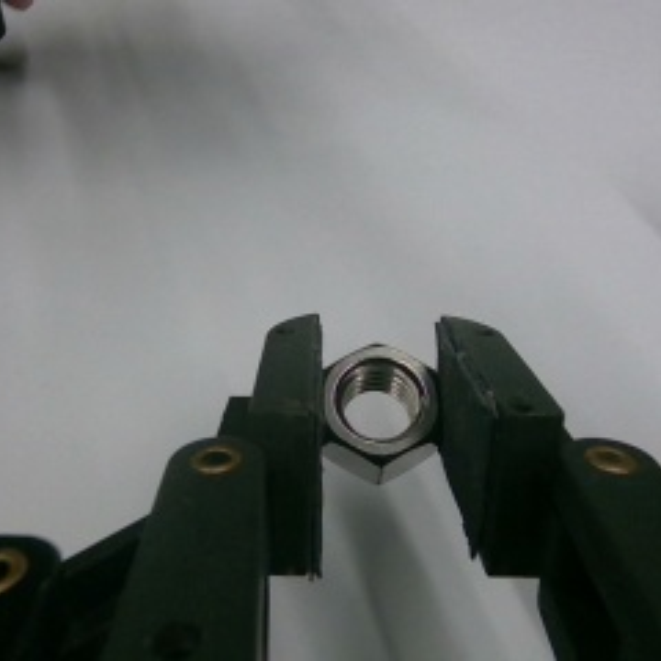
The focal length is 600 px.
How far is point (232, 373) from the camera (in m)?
0.149
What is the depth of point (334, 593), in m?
0.119
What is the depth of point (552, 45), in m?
0.218
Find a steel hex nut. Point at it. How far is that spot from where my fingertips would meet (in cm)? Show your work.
Where the fingertips would meet: at (377, 364), depth ≈ 11.2 cm
Steel hex nut: at (375, 370), depth ≈ 9.8 cm
Ahead = object depth - fingertip depth = 9.8 - 11.2 = -1.4 cm
Right of the fingertips ≈ -0.1 cm
Down from the fingertips ≈ 0.0 cm
Distance = √(ahead² + right² + down²) = √((-1.4)² + (-0.1)² + 0.0²) = 1.4 cm
